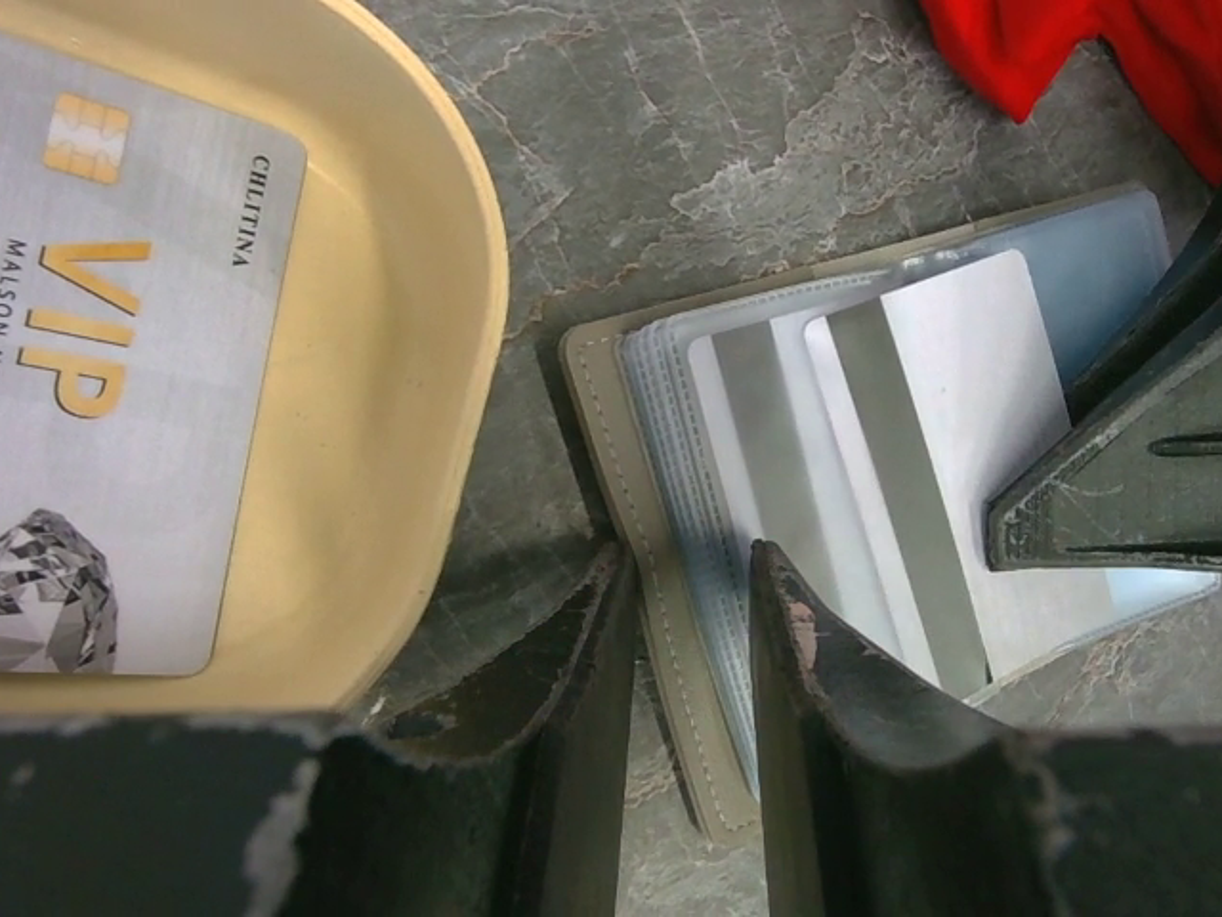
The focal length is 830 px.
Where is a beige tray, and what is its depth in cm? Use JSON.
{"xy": [388, 333], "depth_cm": 13.7}
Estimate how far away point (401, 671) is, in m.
0.14
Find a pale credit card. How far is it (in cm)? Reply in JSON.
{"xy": [90, 199], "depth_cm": 11.6}
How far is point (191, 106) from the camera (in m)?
0.12
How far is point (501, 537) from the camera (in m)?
0.15
